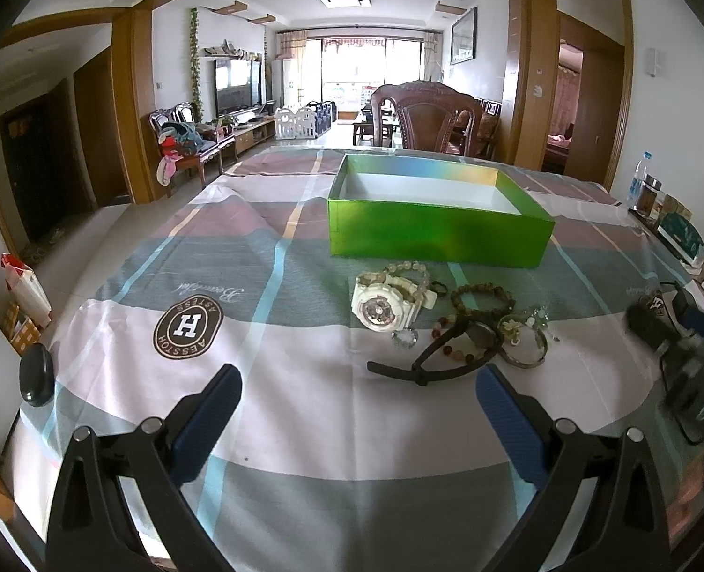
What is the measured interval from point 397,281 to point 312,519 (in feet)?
0.706

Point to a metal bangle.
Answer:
(523,342)

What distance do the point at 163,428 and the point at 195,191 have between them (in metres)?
3.280

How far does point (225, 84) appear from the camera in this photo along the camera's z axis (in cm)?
329.8

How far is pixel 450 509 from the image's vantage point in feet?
0.434

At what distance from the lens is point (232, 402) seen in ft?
0.312

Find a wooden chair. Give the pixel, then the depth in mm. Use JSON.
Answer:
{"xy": [432, 122], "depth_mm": 976}

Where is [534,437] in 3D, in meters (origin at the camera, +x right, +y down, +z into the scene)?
(0.051, 0.043, 0.060)

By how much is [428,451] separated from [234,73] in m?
5.199

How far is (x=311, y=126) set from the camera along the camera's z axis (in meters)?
4.310

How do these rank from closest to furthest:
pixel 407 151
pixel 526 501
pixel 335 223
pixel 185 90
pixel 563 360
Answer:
pixel 526 501, pixel 563 360, pixel 335 223, pixel 407 151, pixel 185 90

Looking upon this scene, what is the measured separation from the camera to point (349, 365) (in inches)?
8.80

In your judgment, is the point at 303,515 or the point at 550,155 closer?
the point at 303,515

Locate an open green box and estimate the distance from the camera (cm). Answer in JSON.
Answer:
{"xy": [439, 220], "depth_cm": 29.6}

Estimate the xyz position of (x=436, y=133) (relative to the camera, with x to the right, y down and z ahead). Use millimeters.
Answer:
(334, -604, 993)

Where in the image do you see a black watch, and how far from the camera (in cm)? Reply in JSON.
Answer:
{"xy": [446, 356], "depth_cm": 22.9}

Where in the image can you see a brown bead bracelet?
(481, 297)

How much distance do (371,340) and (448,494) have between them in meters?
0.141

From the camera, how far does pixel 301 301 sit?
0.913ft

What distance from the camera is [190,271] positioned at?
1.040ft

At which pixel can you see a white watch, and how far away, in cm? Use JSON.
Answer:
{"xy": [385, 305], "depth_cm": 23.5}

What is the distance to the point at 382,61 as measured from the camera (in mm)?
4397

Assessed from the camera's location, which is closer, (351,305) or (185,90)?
(351,305)
